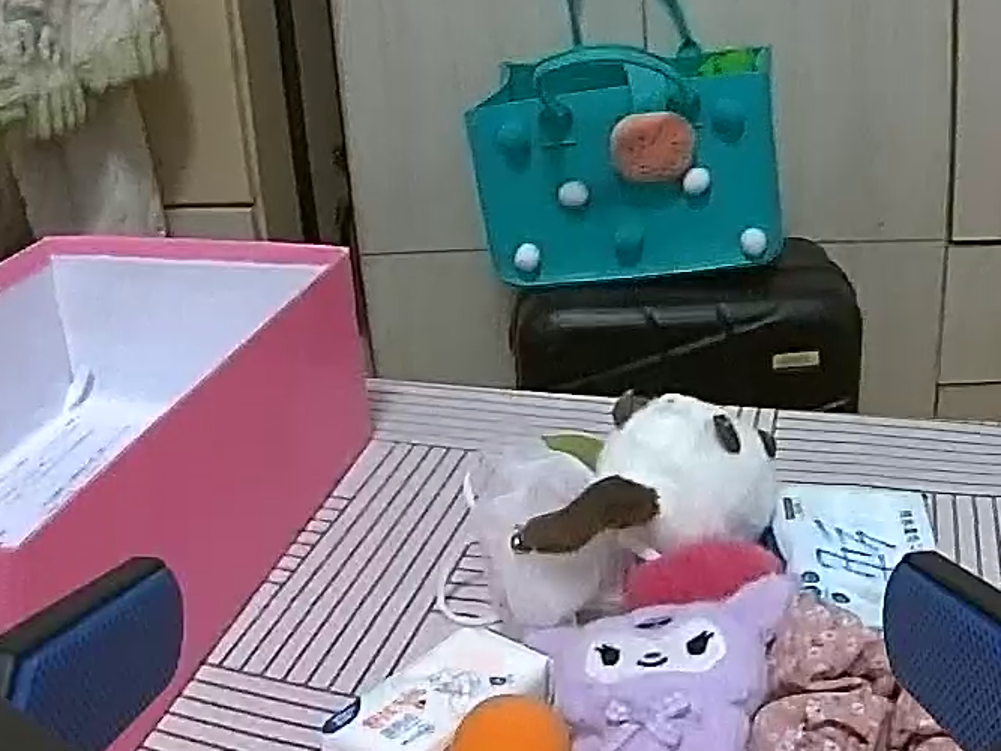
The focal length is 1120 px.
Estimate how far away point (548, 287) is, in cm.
111.4
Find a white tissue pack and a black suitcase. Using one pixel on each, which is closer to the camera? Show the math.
White tissue pack: at (429, 717), depth ≈ 35.7 cm
Black suitcase: at (682, 326), depth ≈ 106.1 cm
Comparison: 35.7 < 106.1
Closer to the camera: white tissue pack
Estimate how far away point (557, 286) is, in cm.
111.3
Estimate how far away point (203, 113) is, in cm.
137.7
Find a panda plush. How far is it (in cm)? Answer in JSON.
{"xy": [682, 460], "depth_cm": 43.5}
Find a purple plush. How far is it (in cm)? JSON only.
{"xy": [670, 708], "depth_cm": 34.1}
